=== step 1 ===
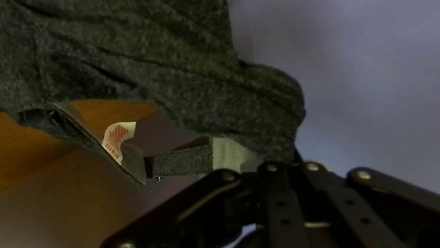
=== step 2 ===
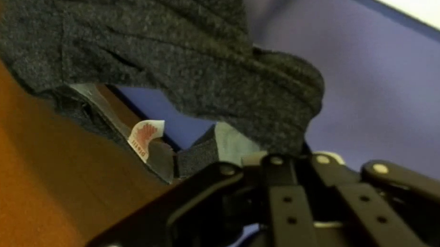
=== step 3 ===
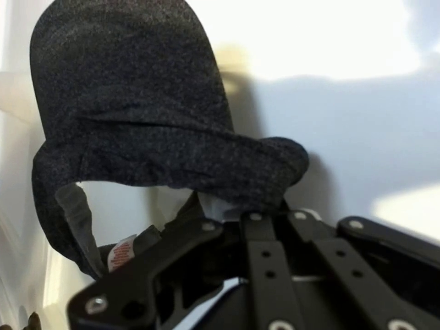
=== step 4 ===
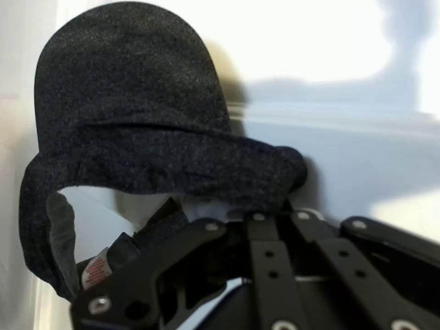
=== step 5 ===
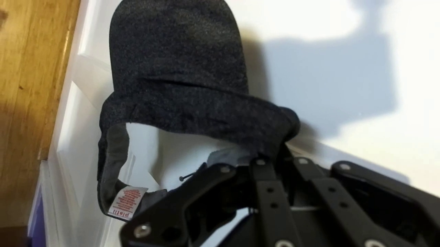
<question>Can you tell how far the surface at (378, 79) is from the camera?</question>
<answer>roughly 6.5 in</answer>
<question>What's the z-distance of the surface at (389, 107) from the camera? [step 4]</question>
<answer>roughly 6.3 in</answer>
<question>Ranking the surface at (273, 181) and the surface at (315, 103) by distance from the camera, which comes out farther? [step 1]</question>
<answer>the surface at (315, 103)</answer>
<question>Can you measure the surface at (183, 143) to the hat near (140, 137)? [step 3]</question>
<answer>roughly 0.8 in</answer>
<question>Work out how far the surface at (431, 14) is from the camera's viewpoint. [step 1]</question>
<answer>roughly 10.8 in</answer>
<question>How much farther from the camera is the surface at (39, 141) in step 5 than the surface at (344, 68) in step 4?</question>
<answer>40.9 in</answer>
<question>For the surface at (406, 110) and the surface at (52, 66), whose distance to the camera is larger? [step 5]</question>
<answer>the surface at (52, 66)</answer>
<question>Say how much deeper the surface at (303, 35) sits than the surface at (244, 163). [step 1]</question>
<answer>roughly 8.5 in</answer>
